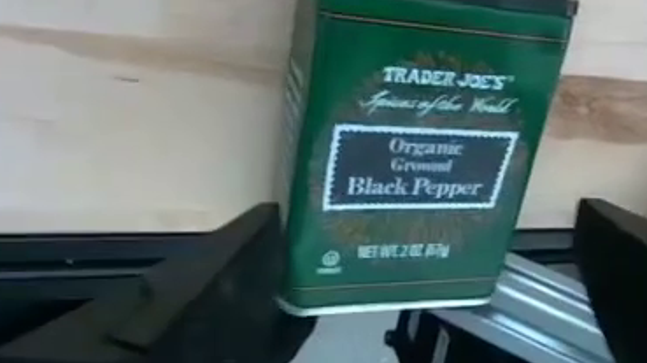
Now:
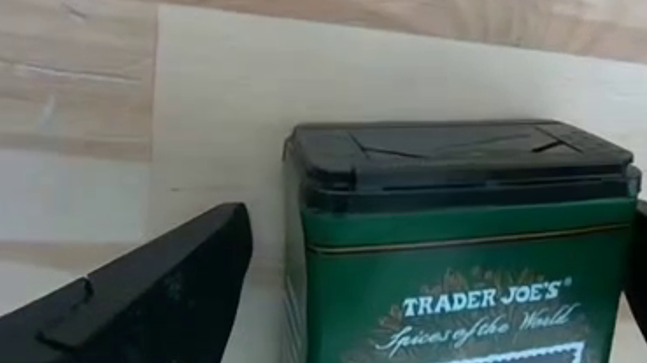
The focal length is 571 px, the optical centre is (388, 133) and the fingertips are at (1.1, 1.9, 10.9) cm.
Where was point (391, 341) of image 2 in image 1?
[371, 100]
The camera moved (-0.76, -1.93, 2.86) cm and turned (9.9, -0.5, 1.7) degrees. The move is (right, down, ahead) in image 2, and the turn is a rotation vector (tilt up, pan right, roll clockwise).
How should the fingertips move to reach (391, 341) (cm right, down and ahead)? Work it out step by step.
Same point in image 1: (371, 100)
Lens distortion: small
With the camera's turn undone = (371, 100) rotated by (-9.9, 0.5, -1.7) degrees = (376, 199)
Disparity in y = 199 - 341 = -142 px
Pixels from centre = 199 - 133 = 66 px
Depth = (focal length * move down - pixels from centre * move ahead) / disparity = (571 * (-1.93) - 66 * 2.86) / (-142) = (-1102.03 - 188.76) / (-142) = -1290.79 / (-142) = 9.1 cm
Right of the camera = (x - centre x) * depth / focal length = (391 - 388) * 9.1 / 571 = 0.0 cm
Down from the camera = (y - centre y) * depth / focal length = (341 - 133) * 9.1 / 571 = 3.3 cm
Offset = (right, down, depth) - fingertips = (0.0, 3.3, 9.1) - (1.1, 1.9, 10.9) = (-1.1, 1.4, -1.8) cm
Between the fingers? yes
